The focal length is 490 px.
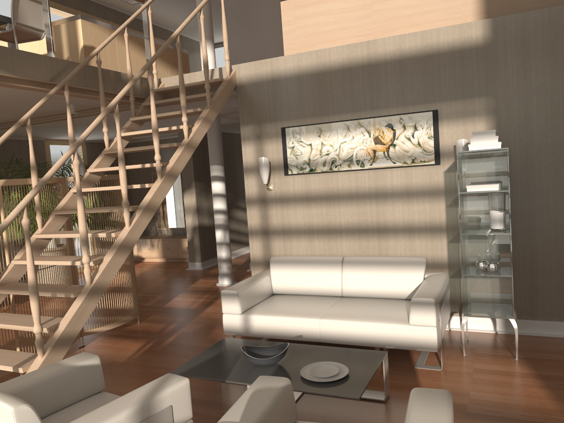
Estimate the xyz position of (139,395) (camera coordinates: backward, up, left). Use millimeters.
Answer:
(-2210, -831, 644)

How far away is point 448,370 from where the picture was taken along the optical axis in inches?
142

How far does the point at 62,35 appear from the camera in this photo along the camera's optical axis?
6.08m

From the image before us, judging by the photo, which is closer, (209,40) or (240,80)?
(240,80)

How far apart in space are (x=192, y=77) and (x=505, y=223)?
3.50 m

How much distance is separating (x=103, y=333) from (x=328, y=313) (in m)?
2.58

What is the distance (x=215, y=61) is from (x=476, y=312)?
15.7 feet

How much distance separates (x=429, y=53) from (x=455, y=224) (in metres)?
1.53

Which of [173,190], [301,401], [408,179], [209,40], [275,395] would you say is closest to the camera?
[275,395]

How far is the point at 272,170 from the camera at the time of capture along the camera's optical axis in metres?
5.08

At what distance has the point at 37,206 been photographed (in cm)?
399

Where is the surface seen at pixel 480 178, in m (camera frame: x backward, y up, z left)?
(-4.00, 0.27, -1.62)

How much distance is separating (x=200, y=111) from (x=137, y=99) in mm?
1119

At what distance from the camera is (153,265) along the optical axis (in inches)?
358

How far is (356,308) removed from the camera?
13.0 feet

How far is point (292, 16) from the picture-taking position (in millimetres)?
5022

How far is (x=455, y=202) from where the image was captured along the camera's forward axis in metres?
4.37

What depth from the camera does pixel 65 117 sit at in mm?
6111

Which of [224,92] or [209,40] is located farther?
[209,40]

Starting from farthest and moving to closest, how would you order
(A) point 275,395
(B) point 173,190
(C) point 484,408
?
(B) point 173,190 > (C) point 484,408 > (A) point 275,395

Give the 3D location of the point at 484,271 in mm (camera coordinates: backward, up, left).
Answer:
(-3844, -475, -1593)

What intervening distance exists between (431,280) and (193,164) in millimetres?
5170

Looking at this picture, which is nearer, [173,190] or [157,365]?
[157,365]
